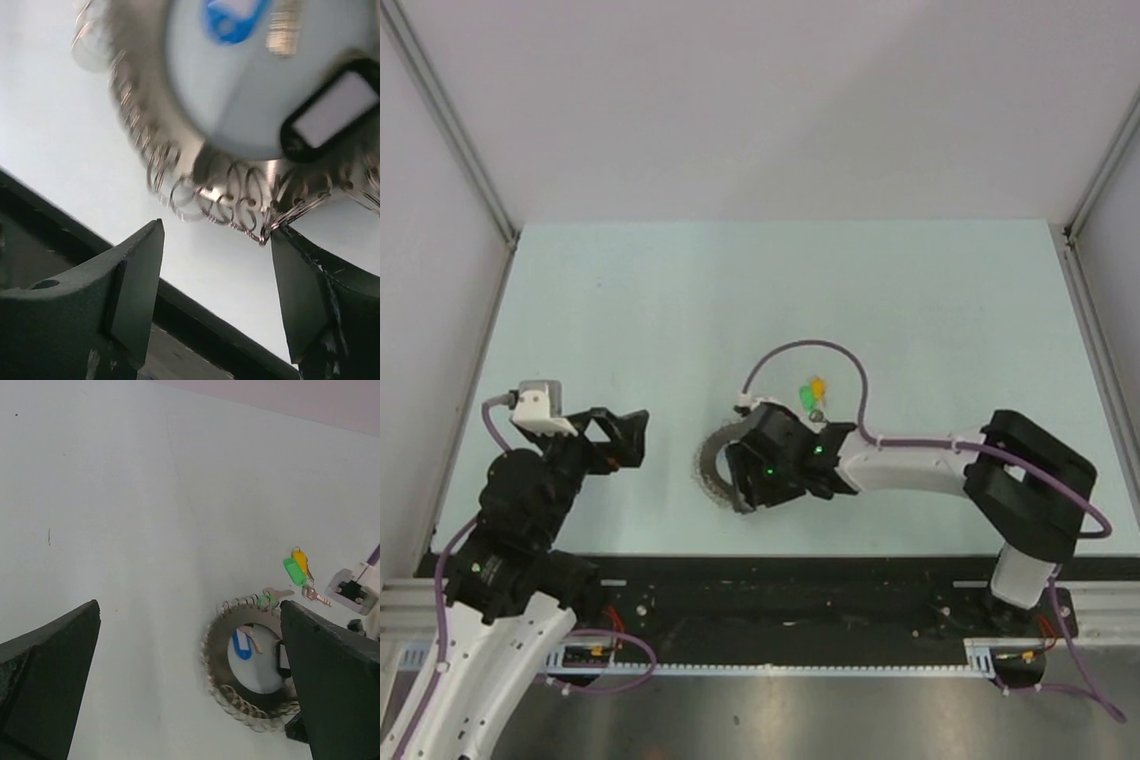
Relative to the gripper, the small black-and-white tag located at [335, 107] is on the right.
Only counting the approach direction, the small black-and-white tag located at [335, 107] is forward of the fingertip plane by 2.2 centimetres.
